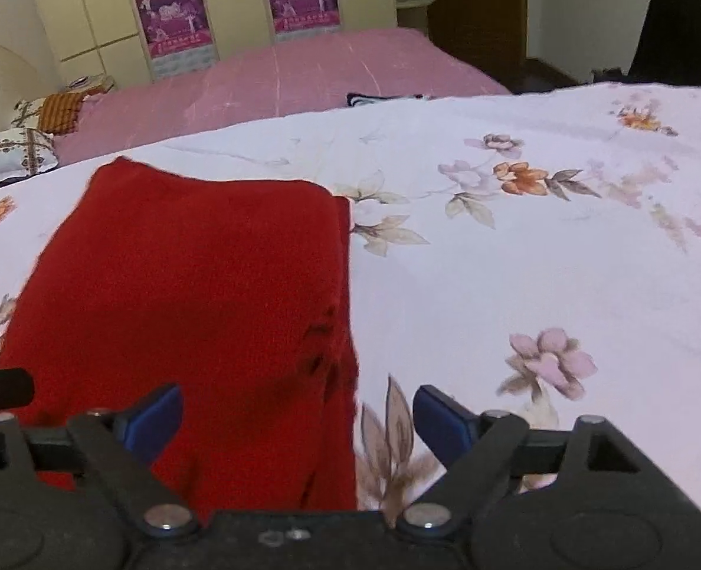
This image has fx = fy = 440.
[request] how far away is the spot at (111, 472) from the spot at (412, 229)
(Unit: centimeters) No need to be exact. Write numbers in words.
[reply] twenty-eight centimetres
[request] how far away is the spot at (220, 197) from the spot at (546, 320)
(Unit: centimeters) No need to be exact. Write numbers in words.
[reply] twenty-four centimetres
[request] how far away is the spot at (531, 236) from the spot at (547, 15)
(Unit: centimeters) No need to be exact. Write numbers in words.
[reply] three hundred thirty centimetres
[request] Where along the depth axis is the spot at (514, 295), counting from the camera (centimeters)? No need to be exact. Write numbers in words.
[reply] twenty-seven centimetres
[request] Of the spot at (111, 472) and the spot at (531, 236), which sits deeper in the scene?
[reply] the spot at (531, 236)
